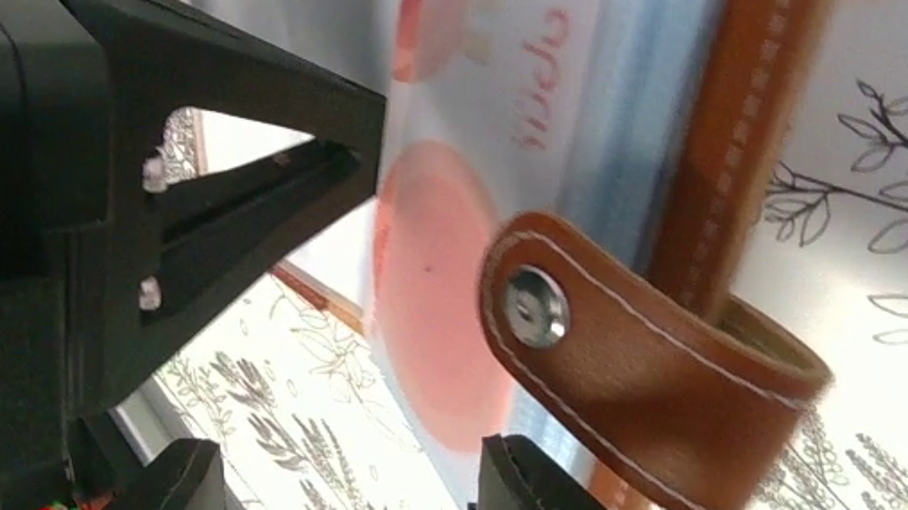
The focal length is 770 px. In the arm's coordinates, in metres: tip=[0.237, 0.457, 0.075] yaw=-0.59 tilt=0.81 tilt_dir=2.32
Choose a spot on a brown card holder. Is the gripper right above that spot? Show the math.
Brown card holder: at (681, 403)
Where the gripper would land: (622, 322)
Error right in the image ≈ 0.029 m
Error up in the image ≈ 0.013 m (as if seen from straight overhead; perspective puts the point's pixel below the landing spot)
Image right, in the arm's axes = (cos(yaw), sin(yaw)) = (cos(-0.59), sin(-0.59)) = (0.831, -0.556)
Image up, in the arm's axes = (-sin(yaw), cos(yaw)) = (0.556, 0.831)
Move = error right × image right + error up × image up = 0.029 × (0.831, -0.556) + 0.013 × (0.556, 0.831) = (0.031, -0.005) m
New position = tip + move = (0.237, 0.457) + (0.031, -0.005) = (0.268, 0.452) m
Distance to move = √(0.031² + (-0.005)²) = 0.031 m
Lined up (within 0.02 m)? 0.031 ≥ 0.02, so no
